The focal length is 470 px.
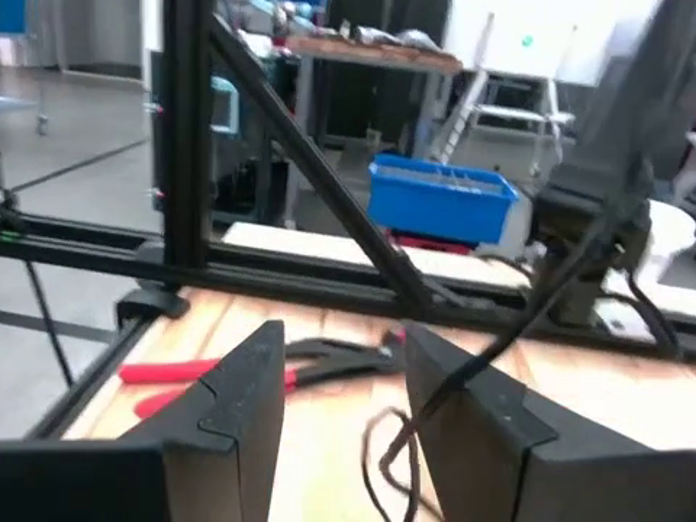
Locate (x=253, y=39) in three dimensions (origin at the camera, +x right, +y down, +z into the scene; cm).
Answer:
(-42.4, -97.7, 204.1)

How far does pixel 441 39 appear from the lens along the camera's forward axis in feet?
12.77

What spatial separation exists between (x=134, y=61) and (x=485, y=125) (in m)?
4.07

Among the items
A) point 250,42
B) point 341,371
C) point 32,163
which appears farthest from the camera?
point 32,163

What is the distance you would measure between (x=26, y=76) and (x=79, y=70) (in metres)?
0.64

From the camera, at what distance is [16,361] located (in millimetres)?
1353

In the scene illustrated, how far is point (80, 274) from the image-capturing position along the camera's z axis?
1870mm

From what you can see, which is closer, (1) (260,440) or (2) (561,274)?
(1) (260,440)

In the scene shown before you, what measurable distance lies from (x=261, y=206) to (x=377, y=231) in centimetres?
193.7

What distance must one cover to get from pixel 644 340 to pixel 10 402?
1466mm

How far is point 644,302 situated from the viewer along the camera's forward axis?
0.43m

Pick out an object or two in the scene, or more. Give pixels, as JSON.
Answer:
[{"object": "cord strand", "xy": [496, 350]}]

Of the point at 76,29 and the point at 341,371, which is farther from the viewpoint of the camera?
the point at 76,29

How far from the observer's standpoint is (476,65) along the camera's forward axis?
427.6 centimetres

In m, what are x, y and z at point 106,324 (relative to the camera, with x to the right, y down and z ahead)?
(-0.863, 0.226, 1.595)

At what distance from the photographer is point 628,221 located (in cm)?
39.6

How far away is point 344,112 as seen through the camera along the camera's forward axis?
3.19 metres

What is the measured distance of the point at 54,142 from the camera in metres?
3.51
